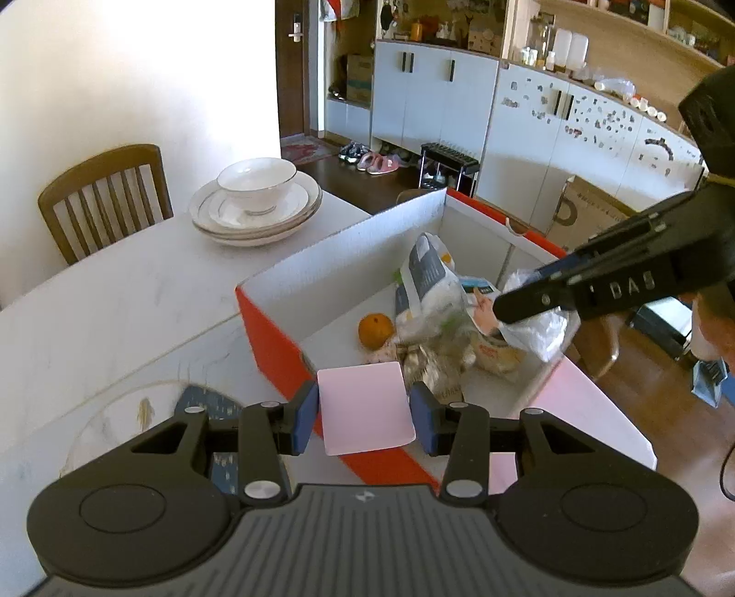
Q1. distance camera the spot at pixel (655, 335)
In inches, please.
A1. 52.5 inches

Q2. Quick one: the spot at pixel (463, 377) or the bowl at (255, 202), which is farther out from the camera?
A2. The bowl at (255, 202)

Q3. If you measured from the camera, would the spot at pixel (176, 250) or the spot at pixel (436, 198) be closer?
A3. The spot at pixel (436, 198)

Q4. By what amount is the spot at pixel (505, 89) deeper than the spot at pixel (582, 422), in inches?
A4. 47.3 inches

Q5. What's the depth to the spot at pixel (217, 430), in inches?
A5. 3.6 inches

